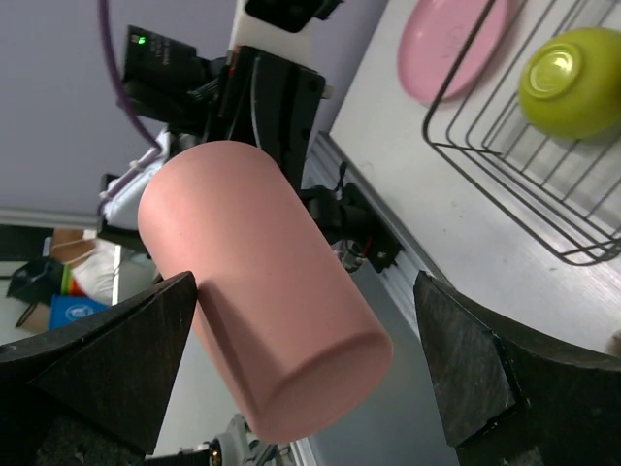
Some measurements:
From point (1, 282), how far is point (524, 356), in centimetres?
About 334.1 cm.
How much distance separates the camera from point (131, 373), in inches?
About 3.9 in.
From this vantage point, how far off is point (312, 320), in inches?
About 5.1 in.
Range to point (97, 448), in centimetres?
About 8.4 cm.
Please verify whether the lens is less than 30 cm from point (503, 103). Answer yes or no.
No.
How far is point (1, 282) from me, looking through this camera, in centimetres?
About 256.8 cm.
